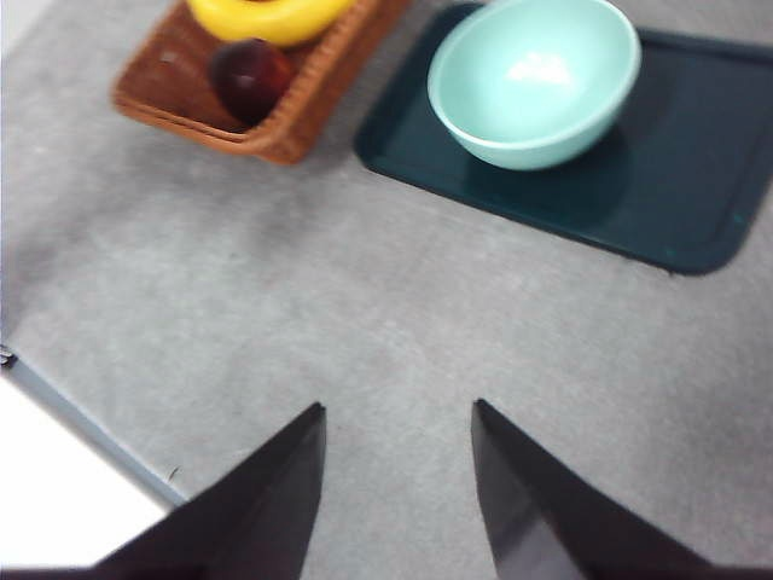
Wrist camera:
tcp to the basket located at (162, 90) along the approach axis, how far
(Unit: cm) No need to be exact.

About 40 centimeters

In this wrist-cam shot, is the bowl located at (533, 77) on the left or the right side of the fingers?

Right

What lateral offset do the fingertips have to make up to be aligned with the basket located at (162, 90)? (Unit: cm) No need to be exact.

Left 20 centimeters

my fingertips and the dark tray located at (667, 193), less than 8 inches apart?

No

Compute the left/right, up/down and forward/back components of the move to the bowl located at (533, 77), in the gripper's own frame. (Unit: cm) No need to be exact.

Right 9 centimeters, up 7 centimeters and forward 30 centimeters

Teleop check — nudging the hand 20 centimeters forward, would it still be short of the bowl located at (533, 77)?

Yes

